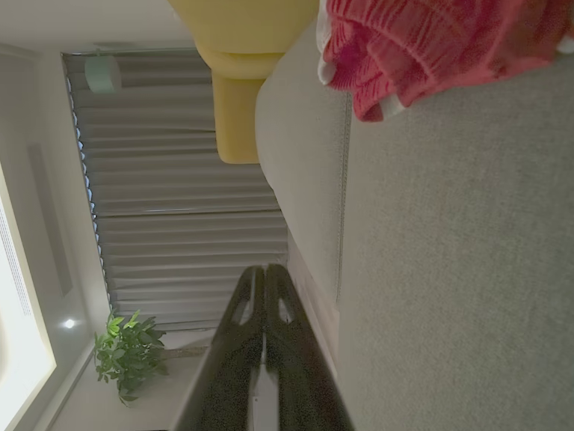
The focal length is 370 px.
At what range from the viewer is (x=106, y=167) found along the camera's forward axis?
3671mm

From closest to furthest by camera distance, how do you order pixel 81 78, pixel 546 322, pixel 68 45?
pixel 546 322 < pixel 68 45 < pixel 81 78

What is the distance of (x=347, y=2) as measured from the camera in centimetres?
13.8

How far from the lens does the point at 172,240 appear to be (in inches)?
156.44

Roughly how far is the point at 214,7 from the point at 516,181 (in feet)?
2.595

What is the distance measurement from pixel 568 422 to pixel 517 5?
14.3cm

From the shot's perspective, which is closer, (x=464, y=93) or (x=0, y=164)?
(x=464, y=93)

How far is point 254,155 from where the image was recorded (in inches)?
115.33

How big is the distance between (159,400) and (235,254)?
167.6 cm

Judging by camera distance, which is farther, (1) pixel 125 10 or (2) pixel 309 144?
(1) pixel 125 10

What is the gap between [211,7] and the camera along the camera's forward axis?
0.799m

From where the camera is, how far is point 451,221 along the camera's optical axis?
20.1 centimetres

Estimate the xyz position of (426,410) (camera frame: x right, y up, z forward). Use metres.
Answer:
(0.086, -0.120, 0.222)

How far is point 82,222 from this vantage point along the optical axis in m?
3.756

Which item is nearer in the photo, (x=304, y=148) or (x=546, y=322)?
(x=546, y=322)

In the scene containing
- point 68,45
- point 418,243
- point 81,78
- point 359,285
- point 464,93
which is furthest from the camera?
point 81,78

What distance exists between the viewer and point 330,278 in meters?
0.656

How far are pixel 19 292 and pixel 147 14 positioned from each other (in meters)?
2.383

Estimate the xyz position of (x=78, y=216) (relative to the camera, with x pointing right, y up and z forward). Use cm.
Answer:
(-219.8, -0.7, 373.0)

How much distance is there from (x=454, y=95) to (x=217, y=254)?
4.019 m

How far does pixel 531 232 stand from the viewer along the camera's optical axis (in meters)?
0.151

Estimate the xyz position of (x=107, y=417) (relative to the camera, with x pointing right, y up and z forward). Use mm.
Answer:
(-1559, -1760, 2948)

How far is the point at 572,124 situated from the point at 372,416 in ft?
0.889
